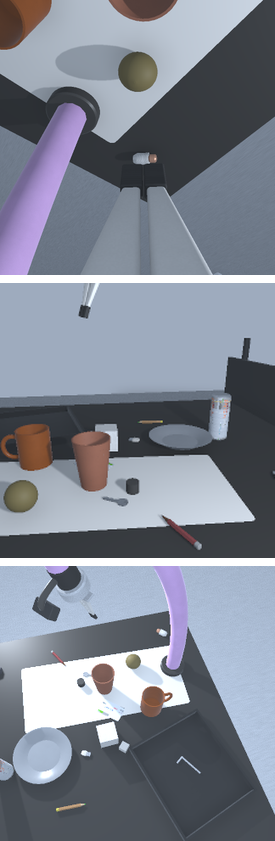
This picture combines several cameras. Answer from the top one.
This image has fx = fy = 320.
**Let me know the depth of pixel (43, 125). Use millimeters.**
588 millimeters

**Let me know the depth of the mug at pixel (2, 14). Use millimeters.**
434 millimeters

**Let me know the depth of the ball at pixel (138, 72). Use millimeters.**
425 millimeters

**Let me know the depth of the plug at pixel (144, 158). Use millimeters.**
582 millimeters

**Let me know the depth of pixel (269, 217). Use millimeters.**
2031 millimeters

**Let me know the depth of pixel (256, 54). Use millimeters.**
440 millimeters

